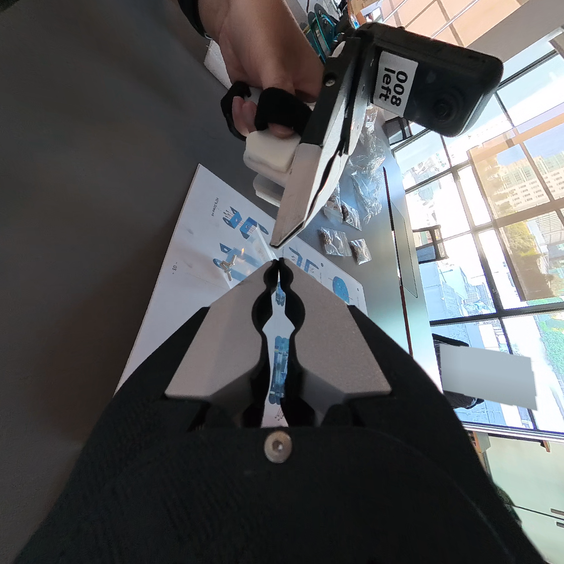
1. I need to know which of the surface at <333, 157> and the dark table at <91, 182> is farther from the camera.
the surface at <333, 157>
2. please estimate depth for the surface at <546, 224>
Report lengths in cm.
279 cm
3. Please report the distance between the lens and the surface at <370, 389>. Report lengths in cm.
7 cm
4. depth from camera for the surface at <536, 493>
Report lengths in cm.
258 cm
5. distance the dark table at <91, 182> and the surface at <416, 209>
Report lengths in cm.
476 cm
